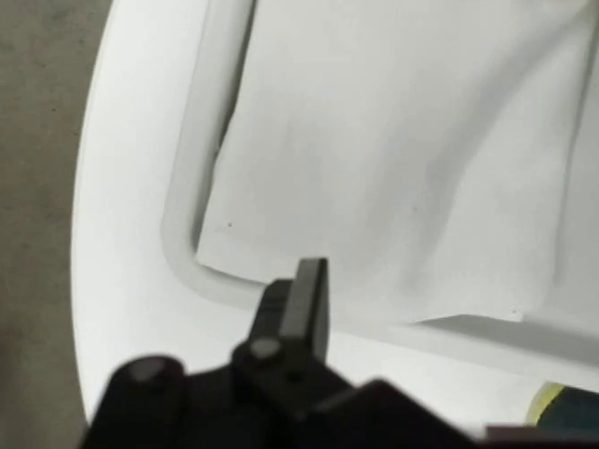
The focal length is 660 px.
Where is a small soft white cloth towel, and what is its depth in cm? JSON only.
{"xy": [398, 145], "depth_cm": 25.8}
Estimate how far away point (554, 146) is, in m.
0.27
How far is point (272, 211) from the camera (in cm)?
27.5
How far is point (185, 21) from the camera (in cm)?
27.9
